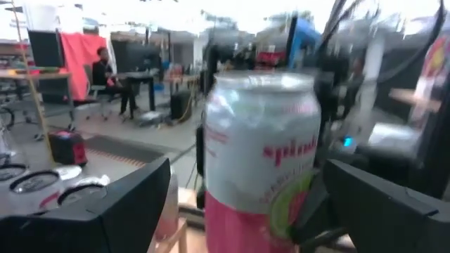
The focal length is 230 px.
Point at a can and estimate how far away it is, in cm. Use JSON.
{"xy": [260, 148], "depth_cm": 10.3}
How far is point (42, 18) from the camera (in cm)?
451.4
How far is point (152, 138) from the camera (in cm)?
363.6
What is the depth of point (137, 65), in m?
3.81
